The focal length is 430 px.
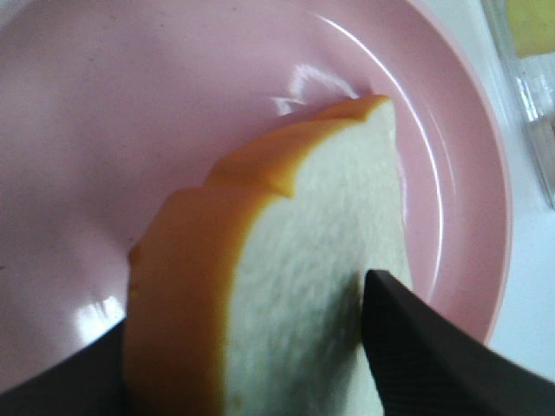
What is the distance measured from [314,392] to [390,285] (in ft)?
0.101

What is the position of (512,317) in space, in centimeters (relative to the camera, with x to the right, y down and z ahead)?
(13.1, 7.1, 23.8)

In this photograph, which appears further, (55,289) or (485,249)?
(485,249)

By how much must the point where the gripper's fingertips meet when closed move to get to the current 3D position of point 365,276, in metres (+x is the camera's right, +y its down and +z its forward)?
(0.026, -0.007, 0.001)

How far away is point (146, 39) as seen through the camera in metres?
0.137

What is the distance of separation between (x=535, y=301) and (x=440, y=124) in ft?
0.455

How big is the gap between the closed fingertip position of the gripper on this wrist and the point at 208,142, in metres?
0.064

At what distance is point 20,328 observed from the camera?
0.445 ft

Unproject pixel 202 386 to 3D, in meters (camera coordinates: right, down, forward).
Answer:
(-0.011, 0.029, 0.064)

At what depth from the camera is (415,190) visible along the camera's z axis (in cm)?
18.7

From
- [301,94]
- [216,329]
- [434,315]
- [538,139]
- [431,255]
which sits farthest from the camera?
[538,139]

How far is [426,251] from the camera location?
0.193 metres

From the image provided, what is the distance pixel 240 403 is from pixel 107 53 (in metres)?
0.110

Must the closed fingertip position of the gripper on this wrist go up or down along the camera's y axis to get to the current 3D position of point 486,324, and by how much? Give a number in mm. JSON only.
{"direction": "down", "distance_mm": 26}

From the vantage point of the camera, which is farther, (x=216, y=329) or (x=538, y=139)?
(x=538, y=139)

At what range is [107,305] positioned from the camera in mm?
148

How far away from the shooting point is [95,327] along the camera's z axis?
14.7cm

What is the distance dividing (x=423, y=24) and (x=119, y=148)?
11.2cm

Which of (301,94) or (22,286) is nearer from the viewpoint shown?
(22,286)

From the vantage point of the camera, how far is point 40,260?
137mm

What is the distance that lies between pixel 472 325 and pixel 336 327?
0.112 m

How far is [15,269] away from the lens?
5.26 inches

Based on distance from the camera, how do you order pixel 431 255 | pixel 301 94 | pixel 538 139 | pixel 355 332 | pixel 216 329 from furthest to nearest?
pixel 538 139, pixel 431 255, pixel 301 94, pixel 355 332, pixel 216 329

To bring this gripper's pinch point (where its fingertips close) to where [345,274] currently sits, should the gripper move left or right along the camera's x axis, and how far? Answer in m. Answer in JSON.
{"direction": "right", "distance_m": 0.018}

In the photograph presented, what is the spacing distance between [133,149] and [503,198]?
0.145 metres

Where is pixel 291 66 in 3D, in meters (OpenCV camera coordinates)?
(0.006, -0.046, 0.161)

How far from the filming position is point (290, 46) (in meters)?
0.158
